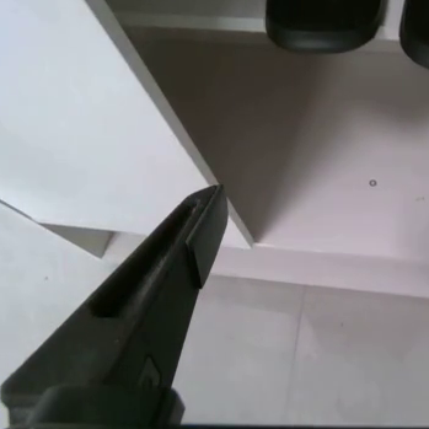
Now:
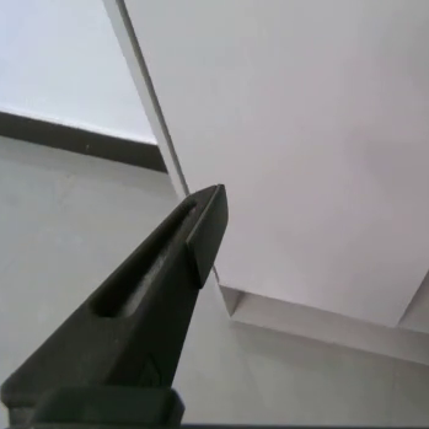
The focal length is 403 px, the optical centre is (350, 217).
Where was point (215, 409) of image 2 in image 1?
hidden
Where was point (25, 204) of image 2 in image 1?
out of view
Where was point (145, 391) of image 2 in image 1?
on the gripper
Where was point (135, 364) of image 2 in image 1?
on the gripper
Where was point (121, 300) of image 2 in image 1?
on the gripper
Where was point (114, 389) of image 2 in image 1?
on the gripper
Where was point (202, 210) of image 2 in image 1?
on the gripper
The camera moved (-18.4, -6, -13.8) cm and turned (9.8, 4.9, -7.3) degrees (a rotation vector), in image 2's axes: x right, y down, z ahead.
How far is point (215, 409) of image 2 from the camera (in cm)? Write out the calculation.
In image 1: hidden, so can't triangulate
Depth ≈ 54.7 cm
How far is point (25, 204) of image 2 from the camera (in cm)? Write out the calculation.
In image 1: out of view, so can't triangulate
Depth ≈ 70.4 cm
